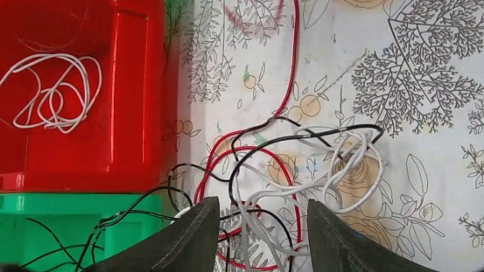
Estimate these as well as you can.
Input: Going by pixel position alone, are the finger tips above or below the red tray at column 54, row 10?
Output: below
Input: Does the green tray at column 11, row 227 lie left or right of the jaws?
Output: left
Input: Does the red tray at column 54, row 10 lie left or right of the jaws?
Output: left
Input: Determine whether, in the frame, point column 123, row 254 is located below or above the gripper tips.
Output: below
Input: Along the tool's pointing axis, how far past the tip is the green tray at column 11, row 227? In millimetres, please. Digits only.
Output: 54
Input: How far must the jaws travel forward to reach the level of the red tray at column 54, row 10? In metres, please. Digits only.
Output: 0.121
